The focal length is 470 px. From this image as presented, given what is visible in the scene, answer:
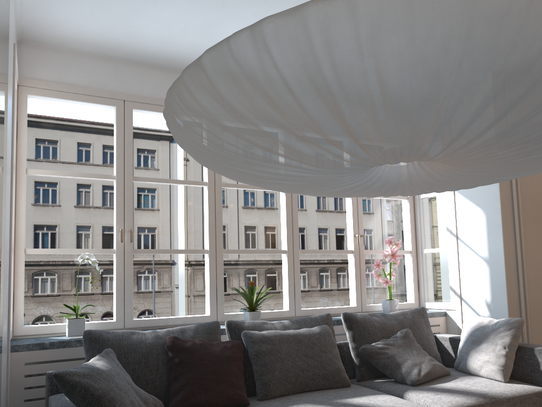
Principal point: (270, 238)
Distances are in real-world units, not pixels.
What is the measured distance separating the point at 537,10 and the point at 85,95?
3.13 m

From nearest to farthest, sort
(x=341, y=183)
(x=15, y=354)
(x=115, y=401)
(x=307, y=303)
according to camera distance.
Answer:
1. (x=341, y=183)
2. (x=115, y=401)
3. (x=15, y=354)
4. (x=307, y=303)

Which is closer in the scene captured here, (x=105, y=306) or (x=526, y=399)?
(x=526, y=399)

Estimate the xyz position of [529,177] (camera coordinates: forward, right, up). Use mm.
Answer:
(3954, 2184, 519)

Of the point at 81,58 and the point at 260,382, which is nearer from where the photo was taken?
the point at 260,382

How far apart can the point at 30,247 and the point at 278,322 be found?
5851cm

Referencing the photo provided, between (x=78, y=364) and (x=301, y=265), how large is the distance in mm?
50442

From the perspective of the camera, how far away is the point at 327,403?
2616 mm

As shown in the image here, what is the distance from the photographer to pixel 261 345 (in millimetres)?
2898

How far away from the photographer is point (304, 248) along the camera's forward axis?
5323 centimetres

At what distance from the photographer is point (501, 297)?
3743 millimetres

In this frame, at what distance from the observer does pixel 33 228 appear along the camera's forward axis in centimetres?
5481

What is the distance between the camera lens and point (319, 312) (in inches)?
158

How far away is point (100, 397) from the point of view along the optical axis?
2.16 meters

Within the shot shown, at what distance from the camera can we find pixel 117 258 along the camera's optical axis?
3301 mm

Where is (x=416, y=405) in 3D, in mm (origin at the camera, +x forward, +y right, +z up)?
(2621, 814, -931)

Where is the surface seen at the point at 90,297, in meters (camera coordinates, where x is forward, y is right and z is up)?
(54.97, -21.17, -6.90)

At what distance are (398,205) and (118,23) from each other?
57.7m

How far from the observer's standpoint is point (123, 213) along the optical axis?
335 cm

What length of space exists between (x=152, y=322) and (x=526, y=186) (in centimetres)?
322

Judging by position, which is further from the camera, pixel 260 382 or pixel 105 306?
pixel 105 306

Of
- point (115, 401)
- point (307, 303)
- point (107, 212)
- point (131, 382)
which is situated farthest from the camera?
point (107, 212)

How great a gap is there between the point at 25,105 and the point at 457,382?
3382 millimetres
